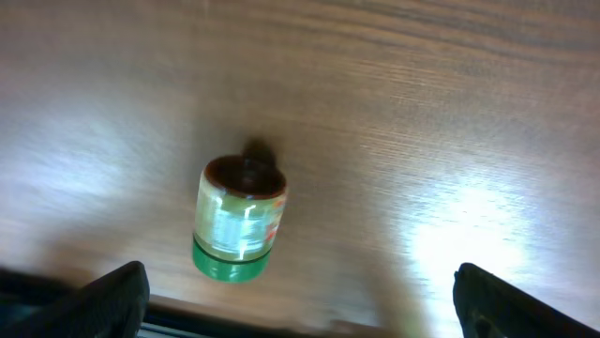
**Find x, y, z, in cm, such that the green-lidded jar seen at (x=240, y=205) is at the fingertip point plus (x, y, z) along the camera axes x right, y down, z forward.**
[-3.8, -1.0, 10.8]

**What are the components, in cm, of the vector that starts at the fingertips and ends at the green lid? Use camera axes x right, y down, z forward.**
[-5.2, 4.2, 13.0]

